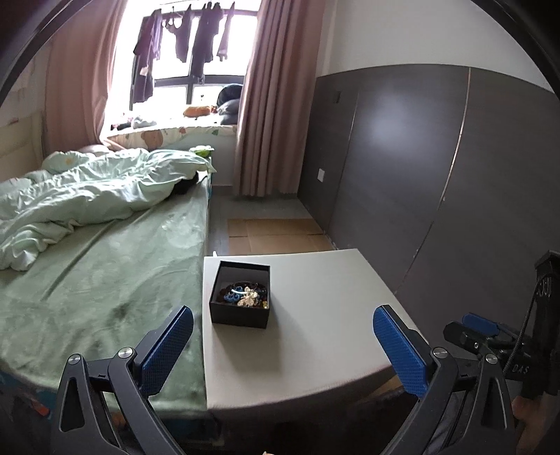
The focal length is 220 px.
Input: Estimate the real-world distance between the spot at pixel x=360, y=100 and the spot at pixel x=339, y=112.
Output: 0.24 meters.
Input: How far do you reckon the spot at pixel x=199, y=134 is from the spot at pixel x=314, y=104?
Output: 0.97 meters.
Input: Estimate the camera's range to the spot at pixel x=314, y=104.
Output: 1.51 meters.
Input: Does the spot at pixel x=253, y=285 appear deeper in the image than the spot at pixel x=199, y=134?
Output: No.
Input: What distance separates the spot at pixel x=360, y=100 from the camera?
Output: 0.96 meters.
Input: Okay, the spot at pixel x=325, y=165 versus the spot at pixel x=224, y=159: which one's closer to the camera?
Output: The spot at pixel x=325, y=165.
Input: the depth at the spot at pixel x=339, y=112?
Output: 1.19 meters.
